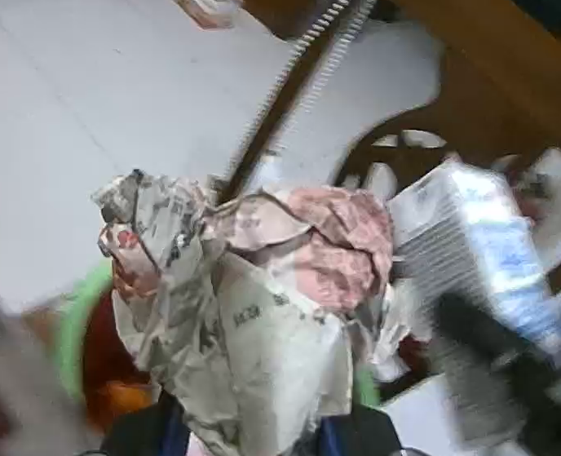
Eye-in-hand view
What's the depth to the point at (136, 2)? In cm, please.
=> 191.0 centimeters.
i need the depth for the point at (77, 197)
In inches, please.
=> 47.4 inches.
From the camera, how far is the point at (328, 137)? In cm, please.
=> 187.7 centimeters.
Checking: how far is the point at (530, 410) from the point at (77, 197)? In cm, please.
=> 123.6 centimeters.
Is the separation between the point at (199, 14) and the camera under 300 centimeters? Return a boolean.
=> True
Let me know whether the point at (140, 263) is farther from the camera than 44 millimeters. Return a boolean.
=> True
